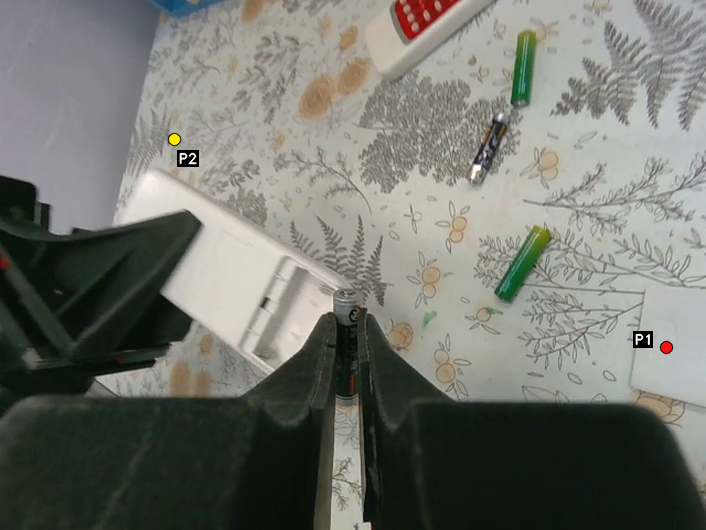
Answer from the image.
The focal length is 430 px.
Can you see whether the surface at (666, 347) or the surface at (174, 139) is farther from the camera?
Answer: The surface at (174, 139)
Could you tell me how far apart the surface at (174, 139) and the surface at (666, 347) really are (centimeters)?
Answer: Approximately 53.0 centimetres
